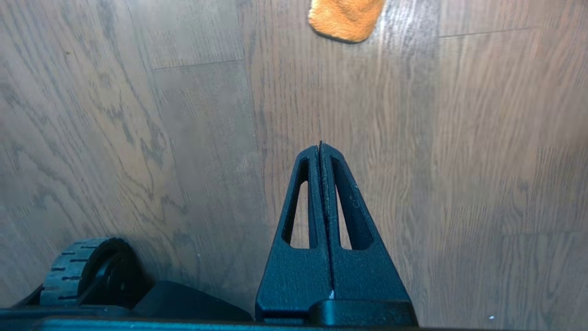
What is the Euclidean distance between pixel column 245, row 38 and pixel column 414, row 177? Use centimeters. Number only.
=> 30.2
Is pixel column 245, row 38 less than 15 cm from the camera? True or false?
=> False.
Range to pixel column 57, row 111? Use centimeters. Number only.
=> 42.1
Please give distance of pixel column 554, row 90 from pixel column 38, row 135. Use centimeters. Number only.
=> 71.7
